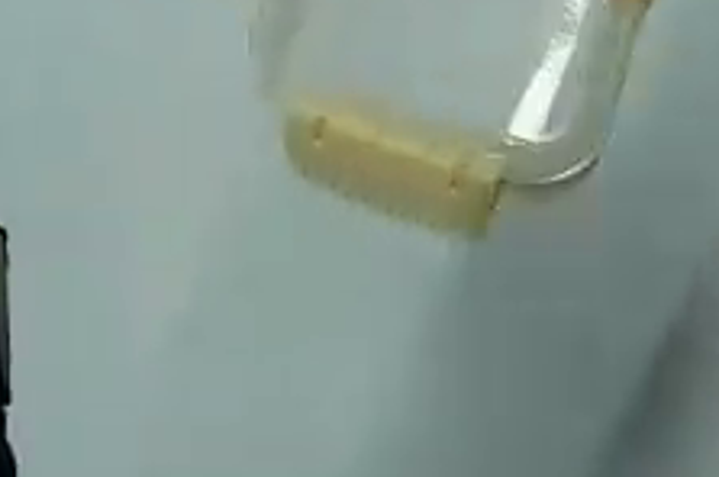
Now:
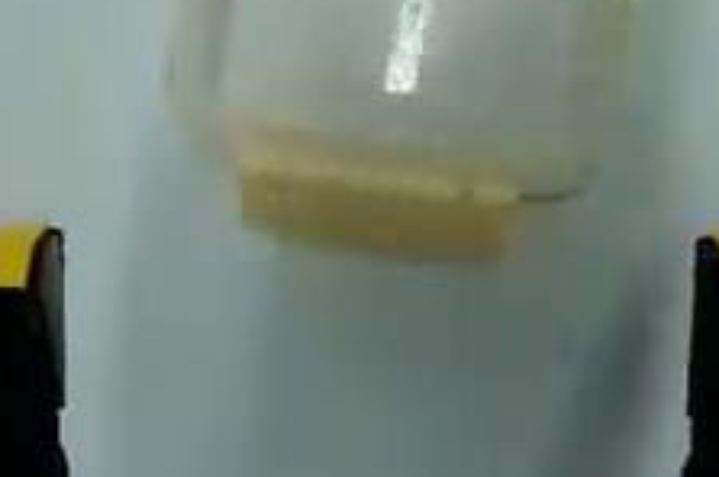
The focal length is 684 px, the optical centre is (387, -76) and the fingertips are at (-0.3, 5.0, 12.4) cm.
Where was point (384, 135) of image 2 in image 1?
[411, 108]
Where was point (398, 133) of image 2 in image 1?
[420, 111]
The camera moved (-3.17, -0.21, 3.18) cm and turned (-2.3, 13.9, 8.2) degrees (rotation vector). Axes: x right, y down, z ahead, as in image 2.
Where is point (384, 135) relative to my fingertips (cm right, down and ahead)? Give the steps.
Match in image 1: (411, 108)
Lens distortion: small
Corrected for the turn = (411, 108) rotated by (2.3, -13.9, -8.2) degrees = (269, 88)
Parallax in x = 269 - 384 = -115 px
Pixels from centre = 269 - 387 = -118 px
Depth = (focal length × move right - pixels from centre × move ahead) / parallax = (684 × (-3.17) - (-118) × 3.18) / (-115) = (-2168.28 - (-375.24)) / (-115) = -1793.04 / (-115) = 15.6 cm
Right of the camera ≈ -0.1 cm
Down from the camera ≈ 5.0 cm
Offset = (right, down, depth) - fingertips = (-0.1, 5.0, 15.6) - (-0.3, 5.0, 12.4) = (0.2, 0.0, 3.2) cm
If I closed now, would that point be between the fingertips? no
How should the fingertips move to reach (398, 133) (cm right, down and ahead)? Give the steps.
Match in image 1: (420, 111)
Lens distortion: small
Corrected for the turn = (420, 111) rotated by (2.3, -13.9, -8.2) degrees = (278, 89)
Parallax in x = 278 - 398 = -120 px
Pixels from centre = 278 - 387 = -109 px
Depth = (focal length × move right - pixels from centre × move ahead) / parallax = (684 × (-3.17) - (-109) × 3.18) / (-120) = (-2168.28 - (-346.62)) / (-120) = -1821.66 / (-120) = 15.2 cm
Right of the camera ≈ 0.3 cm
Down from the camera ≈ 4.8 cm
Offset = (right, down, depth) - fingertips = (0.3, 4.8, 15.2) - (-0.3, 5.0, 12.4) = (0.6, -0.2, 2.8) cm
If I closed now, would that point be between the fingertips? no
